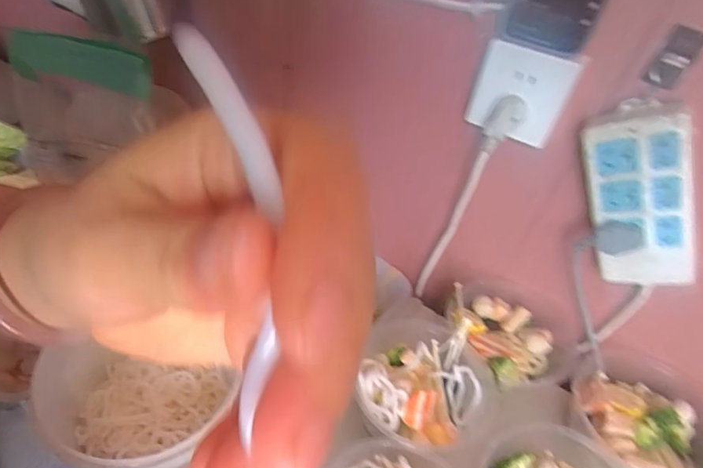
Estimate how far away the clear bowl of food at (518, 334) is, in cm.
57.3
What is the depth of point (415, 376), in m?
0.495
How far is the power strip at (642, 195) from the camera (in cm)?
44.0
